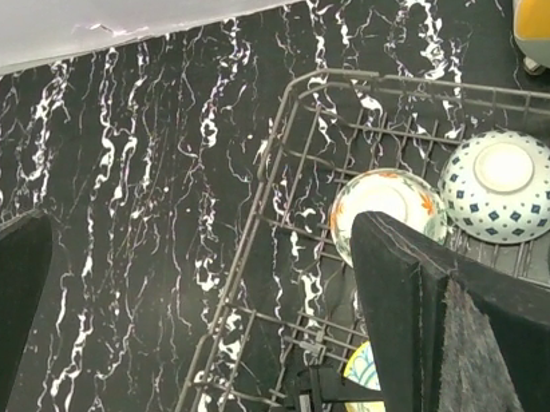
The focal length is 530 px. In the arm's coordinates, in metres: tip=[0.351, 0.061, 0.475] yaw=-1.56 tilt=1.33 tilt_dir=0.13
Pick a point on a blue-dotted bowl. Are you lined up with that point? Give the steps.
Blue-dotted bowl: pixel (503, 182)
Spot straight below the gripper: (416, 341)
Offset right in the picture ≈ 0.106 m
Offset up in the picture ≈ 0.128 m
Picture right, in the arm's axes = (cos(yaw), sin(yaw)) = (cos(-1.56), sin(-1.56)) = (0.011, -1.000)
Picture up, in the arm's axes = (-sin(yaw), cos(yaw)) = (1.000, 0.011)
Move = offset right × picture right + offset up × picture up = 0.106 × (0.011, -1.000) + 0.128 × (1.000, 0.011) = (0.129, -0.105) m
Target = tip + move = (0.351, 0.061) + (0.129, -0.105) = (0.480, -0.044) m
Distance to move = √(0.129² + (-0.105)²) = 0.166 m
Lined up (within 0.02 m)? 0.166 ≥ 0.02, so no
